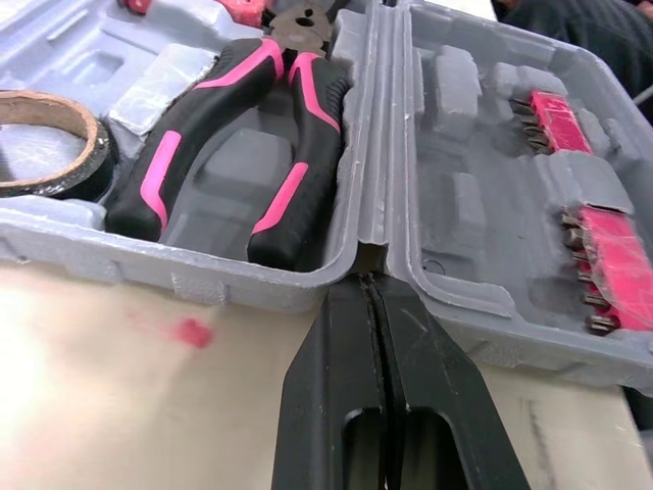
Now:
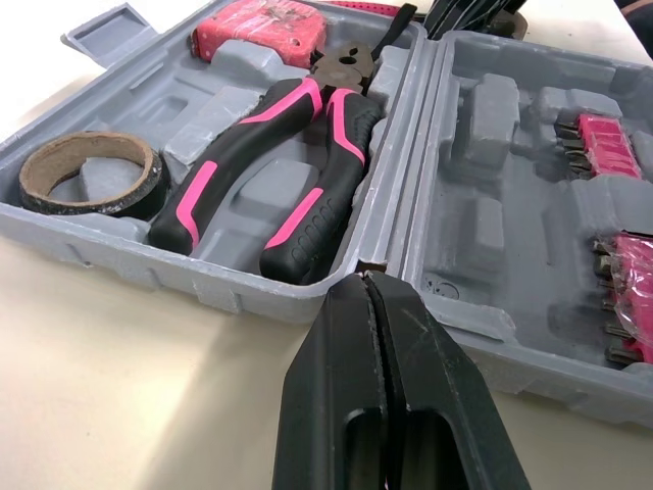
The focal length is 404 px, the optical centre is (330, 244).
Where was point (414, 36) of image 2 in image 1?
[368, 0]
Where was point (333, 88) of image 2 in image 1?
[294, 51]
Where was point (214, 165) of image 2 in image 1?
[178, 137]
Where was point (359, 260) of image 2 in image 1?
[359, 242]
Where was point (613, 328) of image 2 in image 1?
[591, 297]
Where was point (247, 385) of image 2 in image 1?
[240, 386]
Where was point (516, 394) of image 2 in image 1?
[513, 368]
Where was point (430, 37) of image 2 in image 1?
[384, 3]
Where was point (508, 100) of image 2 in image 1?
[469, 74]
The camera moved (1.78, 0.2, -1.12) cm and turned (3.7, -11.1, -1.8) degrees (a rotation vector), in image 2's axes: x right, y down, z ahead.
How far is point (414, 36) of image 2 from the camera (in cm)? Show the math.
Match in image 1: (368, 0)
Lens distortion: small
Corrected for the turn = (368, 0) rotated by (-3.7, 11.1, 1.8) degrees = (454, 28)
Parallax in x = 454 - 414 = 40 px
Pixels from centre = 454 - 330 = 124 px
Depth = (focal length * move right - pixels from centre * move ahead) / parallax = (404 * 1.78 - 124 * (-1.12)) / 40 = (719.12 - (-138.88)) / 40 = 858 / 40 = 21.4 cm
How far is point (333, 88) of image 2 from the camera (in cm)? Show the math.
Match in image 1: (294, 51)
Lens distortion: small
Corrected for the turn = (294, 51) rotated by (-3.7, 11.1, 1.8) degrees = (378, 82)
Parallax in x = 378 - 333 = 45 px
Pixels from centre = 378 - 330 = 48 px
Depth = (focal length * move right - pixels from centre * move ahead) / parallax = (404 * 1.78 - 48 * (-1.12)) / 45 = (719.12 - (-53.76)) / 45 = 772.88 / 45 = 17.2 cm
